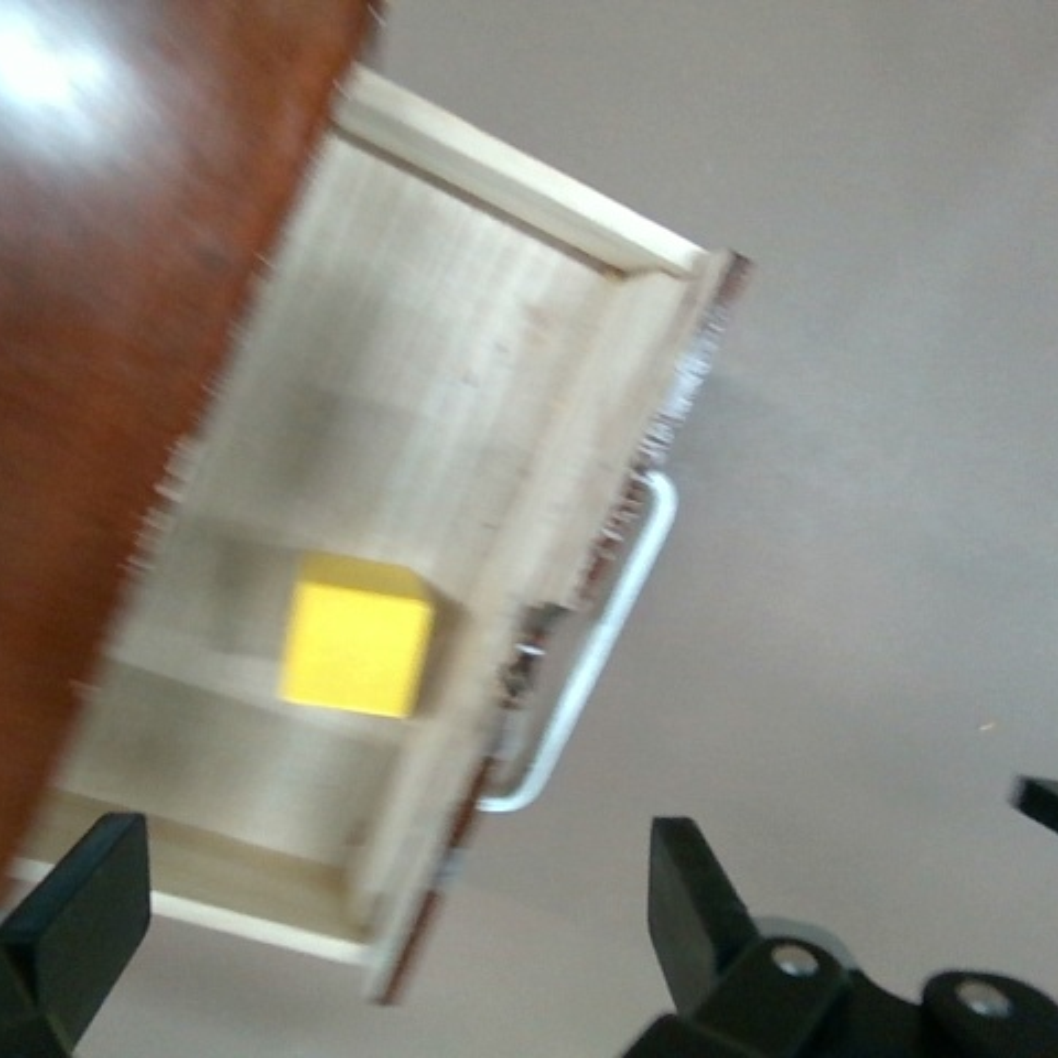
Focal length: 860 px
**Suppose the image were accidentally flipped horizontally. Would the yellow block at (360, 622) then show up to the right or left of the handle?**
right

**After mirroring the image top-to-bottom, which would appear higher, the yellow block at (360, 622) or the handle?**
the handle

**Would pushing the handle to the left, as seen from the camera, move it toward the yellow block at (360, 622)?**
yes

